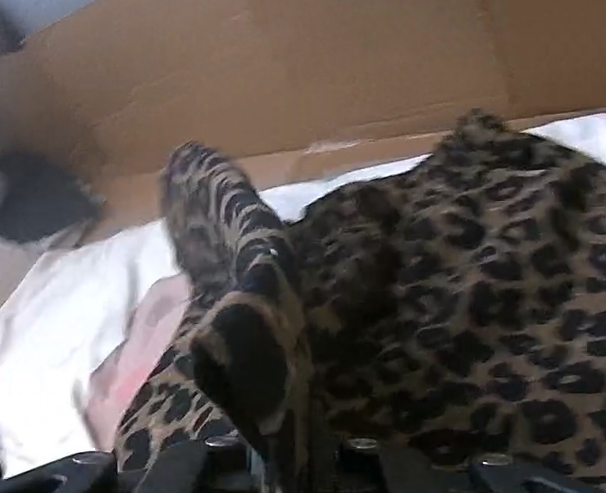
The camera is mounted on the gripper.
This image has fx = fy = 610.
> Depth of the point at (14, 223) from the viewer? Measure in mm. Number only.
671
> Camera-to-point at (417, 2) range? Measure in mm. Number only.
444
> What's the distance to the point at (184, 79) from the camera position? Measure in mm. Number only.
614
